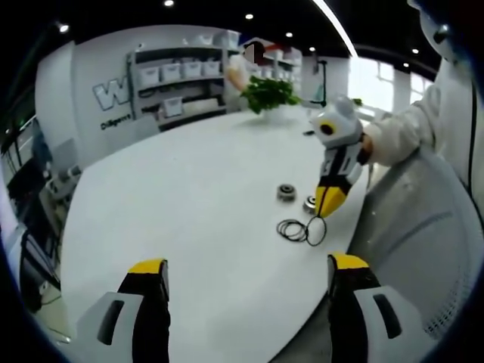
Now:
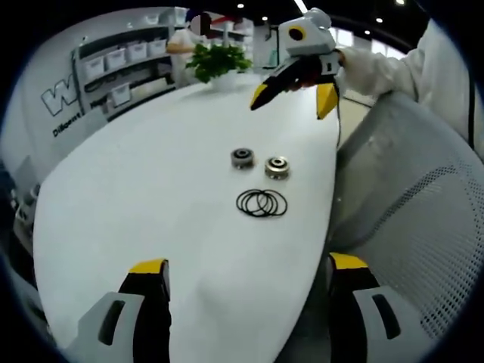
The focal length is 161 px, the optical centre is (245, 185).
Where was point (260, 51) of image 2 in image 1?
[308, 84]
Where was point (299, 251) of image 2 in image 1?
[318, 272]
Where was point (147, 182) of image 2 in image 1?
[201, 197]
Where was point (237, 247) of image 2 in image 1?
[271, 261]
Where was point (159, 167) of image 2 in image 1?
[214, 187]
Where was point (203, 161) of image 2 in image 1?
[252, 189]
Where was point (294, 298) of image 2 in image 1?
[307, 307]
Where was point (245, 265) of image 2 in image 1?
[275, 275]
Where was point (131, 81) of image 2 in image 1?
[184, 96]
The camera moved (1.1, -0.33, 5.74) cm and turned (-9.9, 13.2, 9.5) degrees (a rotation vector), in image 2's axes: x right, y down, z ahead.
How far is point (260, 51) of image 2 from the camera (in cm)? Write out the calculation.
Same point in image 1: (308, 84)
Lens distortion: too large to triangulate
Estimated depth ~ 344.3 cm
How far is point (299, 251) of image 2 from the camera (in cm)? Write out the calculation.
Same point in image 1: (318, 272)
Lens distortion: too large to triangulate
Estimated depth ~ 16.8 cm
